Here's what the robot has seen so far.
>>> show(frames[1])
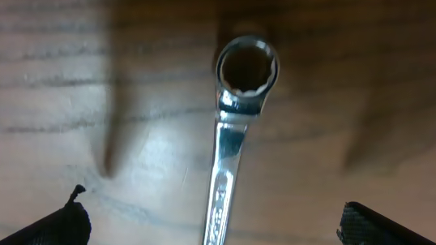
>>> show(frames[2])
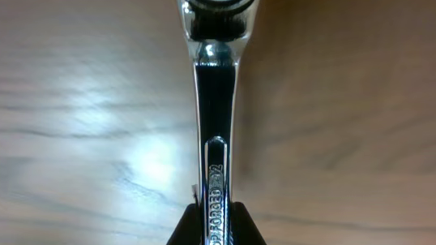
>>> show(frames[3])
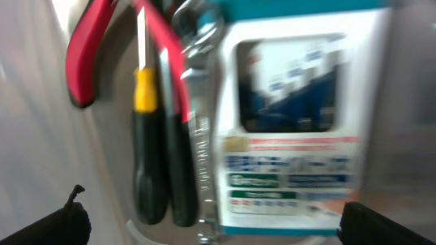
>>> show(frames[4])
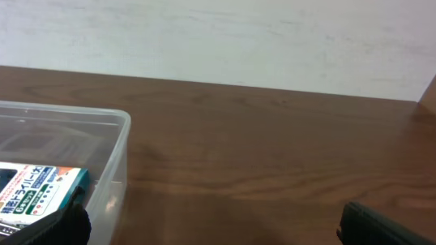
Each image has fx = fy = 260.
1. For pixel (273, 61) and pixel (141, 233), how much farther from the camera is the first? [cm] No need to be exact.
33 cm
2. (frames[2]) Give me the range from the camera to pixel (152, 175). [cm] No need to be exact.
16 cm
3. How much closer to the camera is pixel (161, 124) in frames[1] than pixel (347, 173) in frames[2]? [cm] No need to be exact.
7 cm
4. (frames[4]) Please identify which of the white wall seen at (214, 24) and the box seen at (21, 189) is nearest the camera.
The box
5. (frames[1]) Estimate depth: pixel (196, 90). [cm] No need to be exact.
9 cm
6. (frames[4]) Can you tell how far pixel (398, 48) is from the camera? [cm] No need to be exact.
59 cm
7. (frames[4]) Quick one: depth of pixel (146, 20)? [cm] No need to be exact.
54 cm
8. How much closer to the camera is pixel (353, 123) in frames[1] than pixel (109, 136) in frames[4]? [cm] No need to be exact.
19 cm
